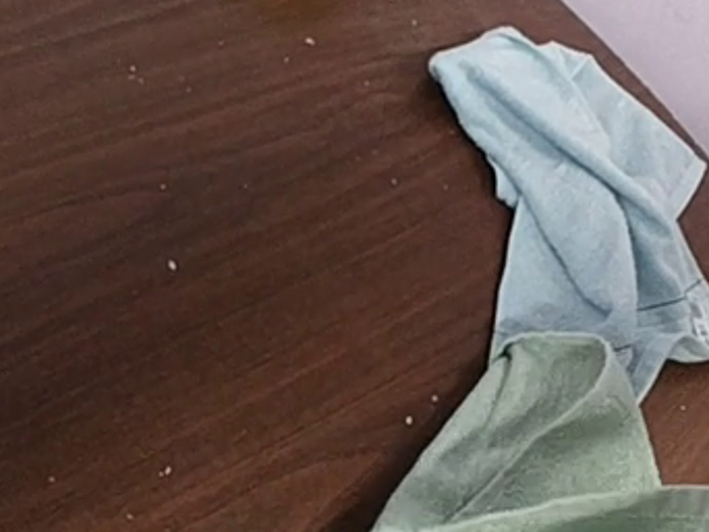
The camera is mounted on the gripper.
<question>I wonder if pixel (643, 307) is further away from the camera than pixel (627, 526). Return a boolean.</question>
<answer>true</answer>
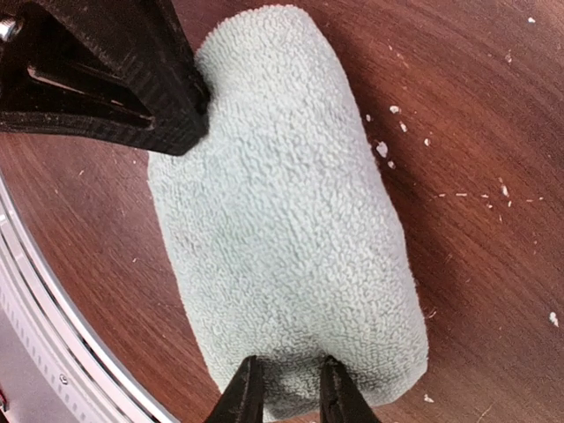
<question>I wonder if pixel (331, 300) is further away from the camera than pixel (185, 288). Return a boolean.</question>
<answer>false</answer>
